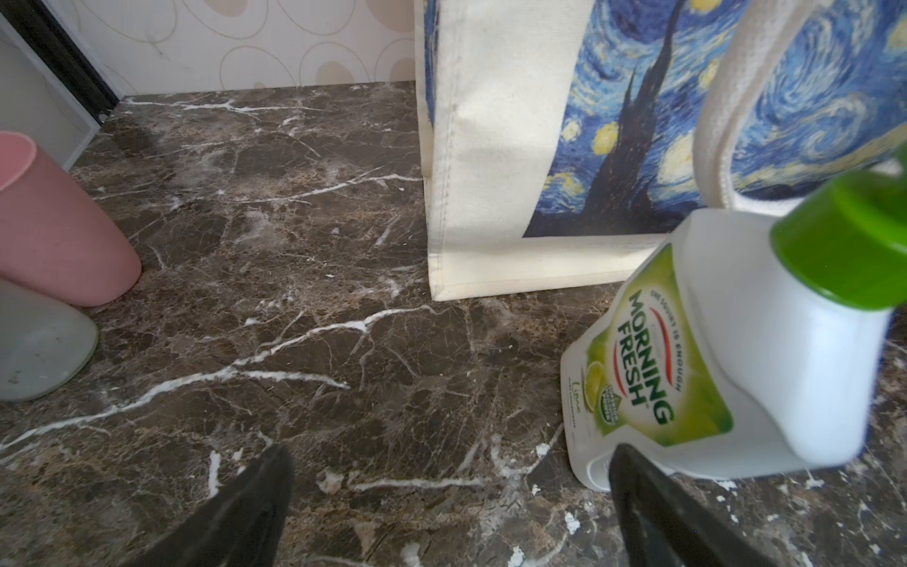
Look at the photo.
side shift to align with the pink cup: left: 27.2 centimetres
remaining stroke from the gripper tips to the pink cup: 14.5 centimetres
